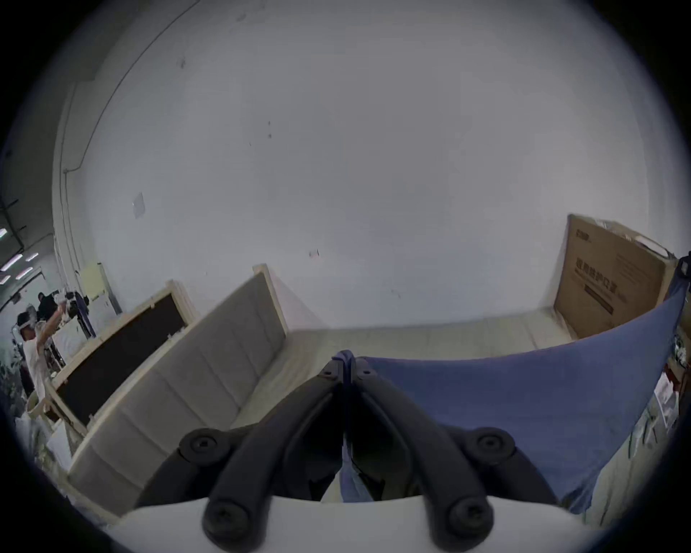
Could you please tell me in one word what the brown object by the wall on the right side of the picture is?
Box

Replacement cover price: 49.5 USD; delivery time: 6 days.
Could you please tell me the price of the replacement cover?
49.5 USD

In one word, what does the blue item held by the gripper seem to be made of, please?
Fabric

How much distance separates the camera from the spot at pixel (222, 142), in inches? No need to be exact. Leave out the unit.
28

If I'm looking through this camera, how far away is the grey padded headboard at (210, 373), in inches? No need to be exact. Leave out the unit.
21

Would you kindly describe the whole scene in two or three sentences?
A black gripper holds up a piece of blue cloth over a pale, bed-like surface with a grey padded headboard on the left. A brown cardboard box stands on the right against a plain, light-coloured wall. At the far left, a person with raised arms can be seen in a room with ceiling lights.

From this vantage point, how far off is the point at (447, 336), in inches? No need to be exact. Leave out the unit.
31

